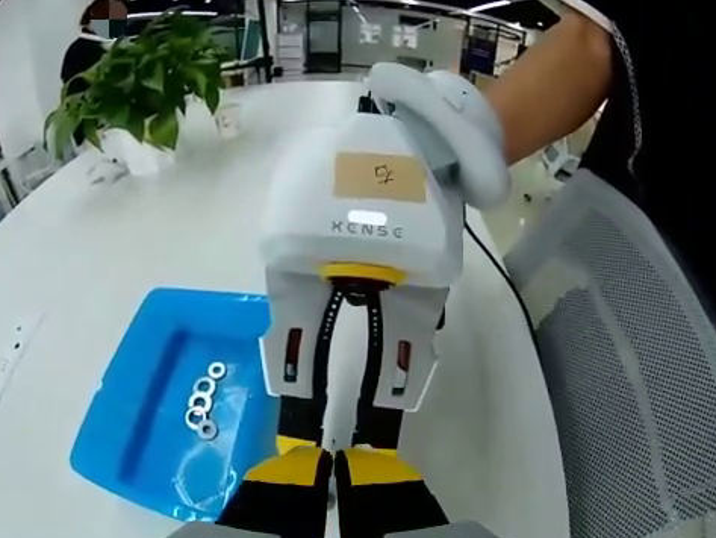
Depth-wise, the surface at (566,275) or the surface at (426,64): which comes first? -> surface at (566,275)
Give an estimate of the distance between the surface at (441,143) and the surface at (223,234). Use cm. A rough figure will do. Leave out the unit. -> 35
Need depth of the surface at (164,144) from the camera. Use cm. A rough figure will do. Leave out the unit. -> 47
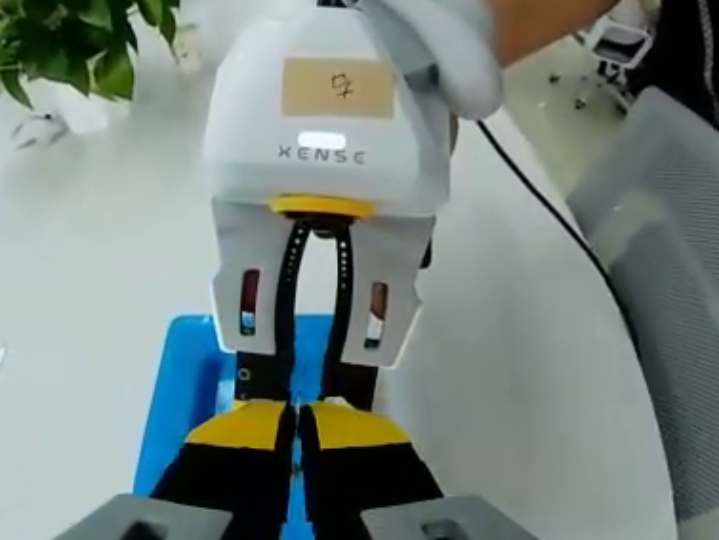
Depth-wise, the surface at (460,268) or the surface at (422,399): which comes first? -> surface at (422,399)
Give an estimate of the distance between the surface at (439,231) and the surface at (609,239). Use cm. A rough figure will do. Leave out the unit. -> 19
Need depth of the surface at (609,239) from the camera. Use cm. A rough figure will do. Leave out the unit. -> 37
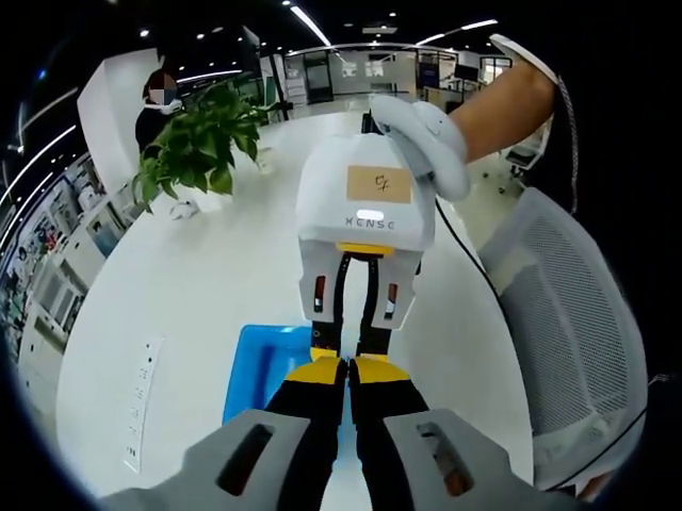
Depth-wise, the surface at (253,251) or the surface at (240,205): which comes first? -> surface at (253,251)
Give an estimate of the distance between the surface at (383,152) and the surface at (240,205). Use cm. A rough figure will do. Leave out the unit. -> 57
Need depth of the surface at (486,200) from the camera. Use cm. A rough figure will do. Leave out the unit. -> 173
